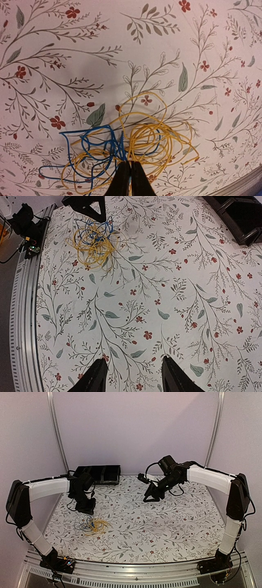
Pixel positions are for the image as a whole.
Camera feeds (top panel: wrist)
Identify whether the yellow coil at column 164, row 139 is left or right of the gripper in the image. Right
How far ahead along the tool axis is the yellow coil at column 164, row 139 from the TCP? 0.072 m
